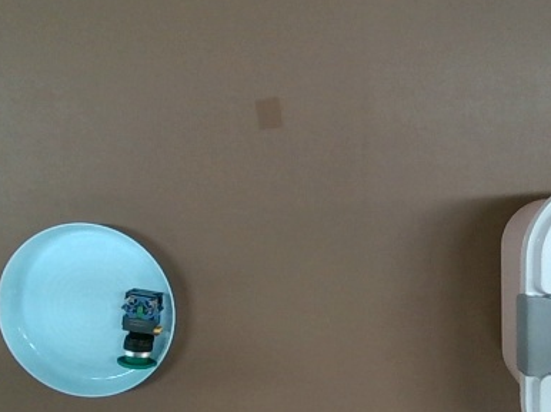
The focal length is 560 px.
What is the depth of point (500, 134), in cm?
54.5
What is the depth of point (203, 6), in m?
0.528
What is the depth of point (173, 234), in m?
0.567
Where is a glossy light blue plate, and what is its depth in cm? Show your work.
Pixel: (66, 280)
Opposite edges: (4, 269), (166, 350)
Size in the image = √((166 - 4)² + (350 - 269)²) = 181 px
Physical size ≈ 18.3 cm
Depth = focal length × physical size / size in the image = 560 × 18.3 / 181 = 56.6 cm
